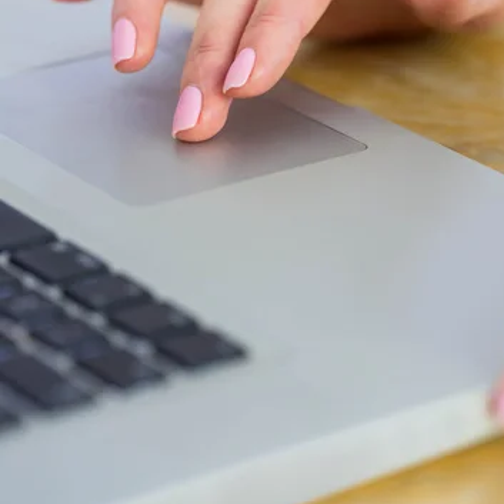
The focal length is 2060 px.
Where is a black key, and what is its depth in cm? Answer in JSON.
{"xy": [57, 263], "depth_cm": 37.5}
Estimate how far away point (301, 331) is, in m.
0.369
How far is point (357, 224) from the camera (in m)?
0.406
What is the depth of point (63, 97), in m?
0.478
